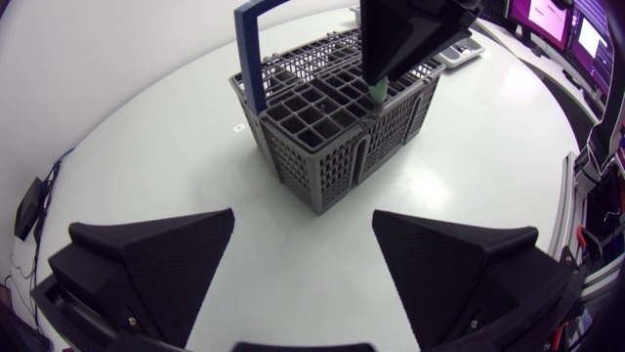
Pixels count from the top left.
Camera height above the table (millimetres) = 240
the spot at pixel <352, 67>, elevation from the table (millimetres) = 120
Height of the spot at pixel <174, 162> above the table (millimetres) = 0
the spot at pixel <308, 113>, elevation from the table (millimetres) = 116
